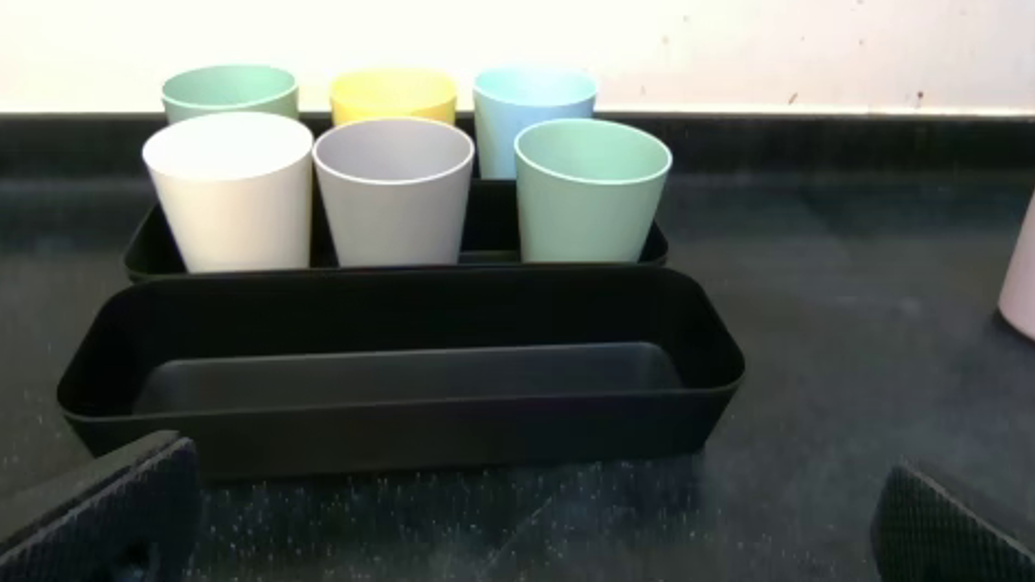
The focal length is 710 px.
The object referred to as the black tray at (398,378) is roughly 0.26 metres long.
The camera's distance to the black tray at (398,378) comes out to 0.32 metres.
